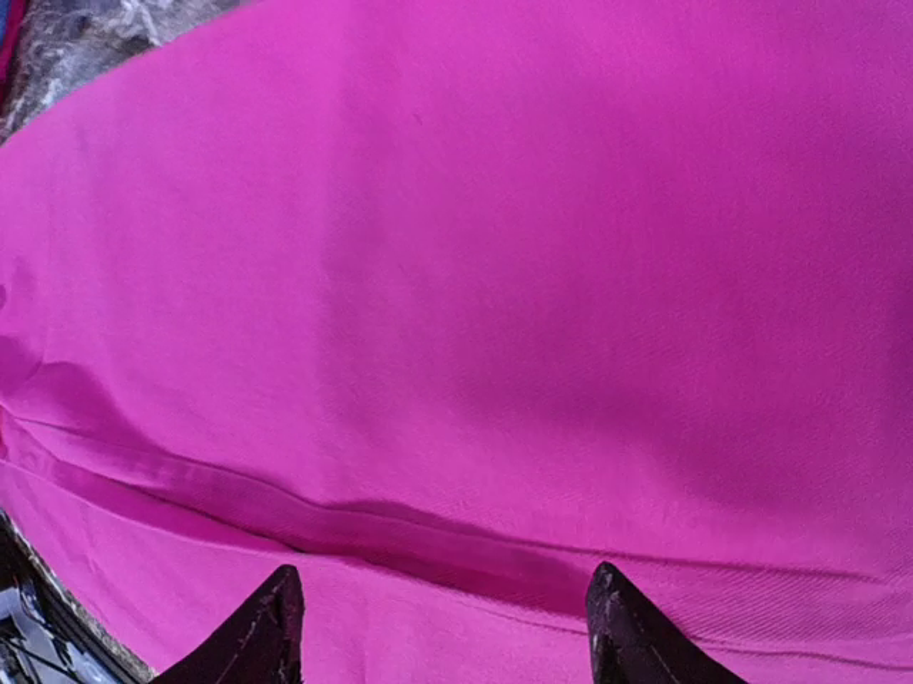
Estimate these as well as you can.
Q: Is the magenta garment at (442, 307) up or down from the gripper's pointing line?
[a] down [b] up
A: [b] up
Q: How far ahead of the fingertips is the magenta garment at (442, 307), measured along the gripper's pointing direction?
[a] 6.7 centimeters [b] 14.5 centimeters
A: [a] 6.7 centimeters
